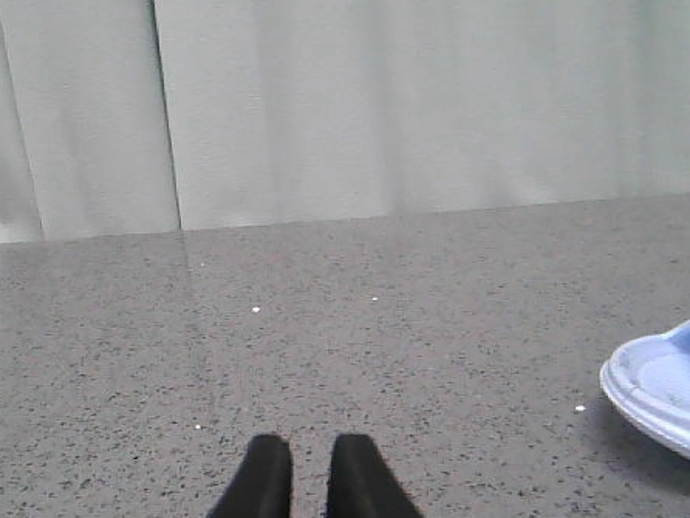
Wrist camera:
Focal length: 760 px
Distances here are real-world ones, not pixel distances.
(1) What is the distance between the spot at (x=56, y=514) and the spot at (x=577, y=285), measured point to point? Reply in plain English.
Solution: About 31 centimeters.
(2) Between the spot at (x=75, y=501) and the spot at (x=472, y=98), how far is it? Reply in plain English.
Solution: Looks like 45 centimeters.
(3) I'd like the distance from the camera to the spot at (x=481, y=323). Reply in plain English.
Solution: Maybe 42 centimeters.
